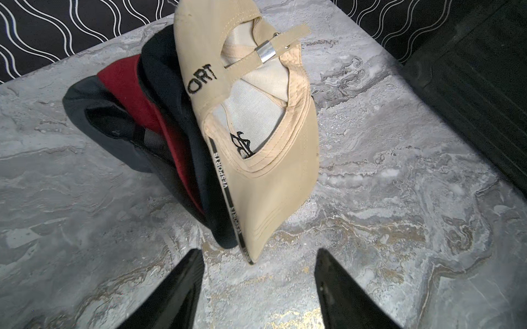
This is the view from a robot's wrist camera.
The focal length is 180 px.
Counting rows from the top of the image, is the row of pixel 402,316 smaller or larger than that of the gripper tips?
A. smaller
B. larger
B
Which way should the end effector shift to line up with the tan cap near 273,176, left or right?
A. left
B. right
B
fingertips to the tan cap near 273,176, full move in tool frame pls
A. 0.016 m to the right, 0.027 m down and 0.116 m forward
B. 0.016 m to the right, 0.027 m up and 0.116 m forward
A
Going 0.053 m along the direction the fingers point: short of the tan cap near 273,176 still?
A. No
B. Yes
B
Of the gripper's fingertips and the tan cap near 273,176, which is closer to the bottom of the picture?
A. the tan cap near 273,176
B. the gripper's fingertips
B
